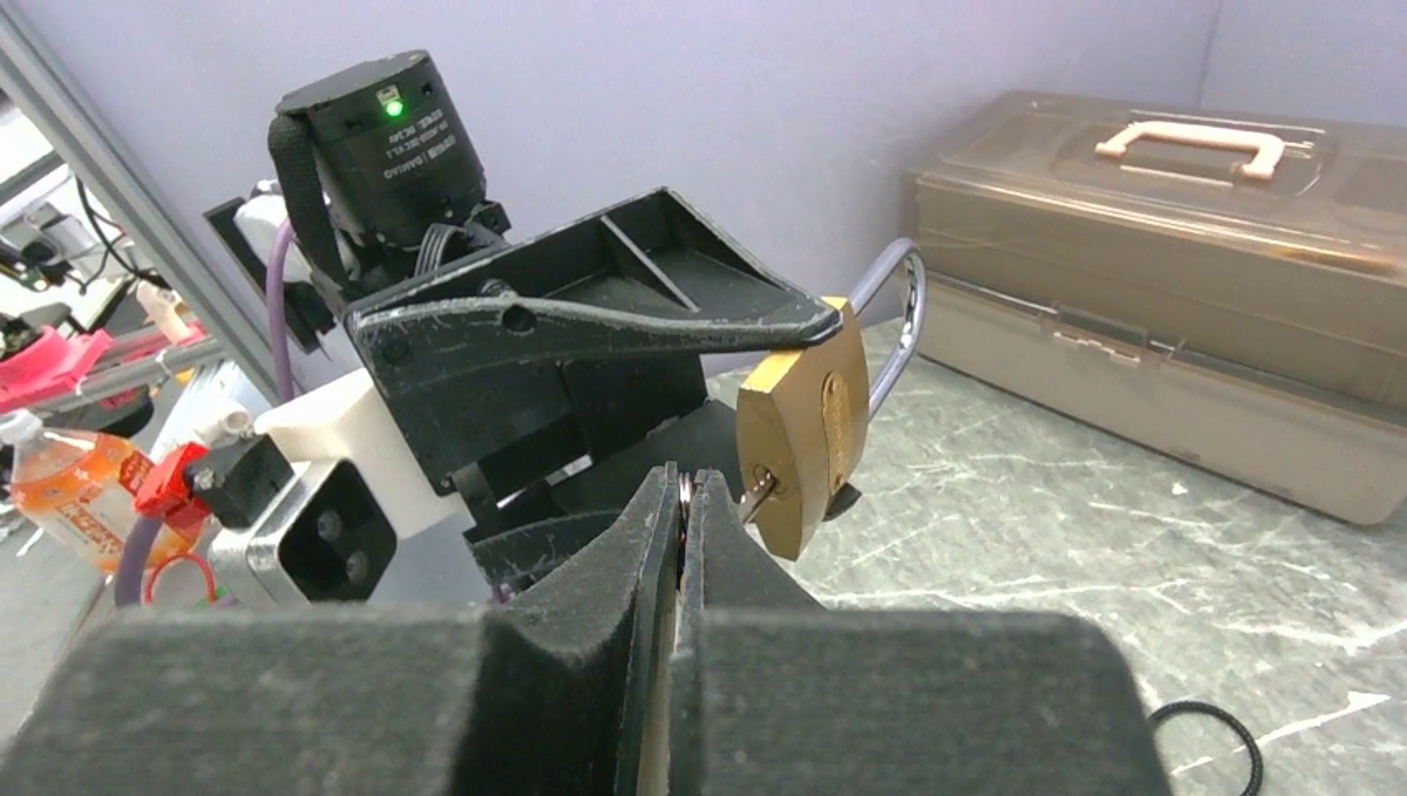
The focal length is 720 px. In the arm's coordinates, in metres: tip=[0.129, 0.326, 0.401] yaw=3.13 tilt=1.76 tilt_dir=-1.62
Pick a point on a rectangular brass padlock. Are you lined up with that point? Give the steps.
Rectangular brass padlock: pixel (803, 393)
Where the gripper would land if lowered straight down: below the image
Offset right in the image ~ 0.026 m
Offset up in the image ~ 0.030 m
Image right, in the arm's axes = (cos(yaw), sin(yaw)) = (cos(3.13), sin(3.13)) = (-1.000, 0.012)
Image up, in the arm's axes = (-sin(yaw), cos(yaw)) = (-0.012, -1.000)
Move = offset right * image right + offset up * image up = 0.026 * (-1.000, 0.012) + 0.030 * (-0.012, -1.000) = (-0.026, -0.030) m
New position = tip + move = (0.129, 0.326) + (-0.026, -0.030) = (0.103, 0.296) m
Length of the move = sqrt((-0.026)**2 + (-0.030)**2) = 0.040 m
Lined up (within 0.02 m)? 0.040 >= 0.02, so no
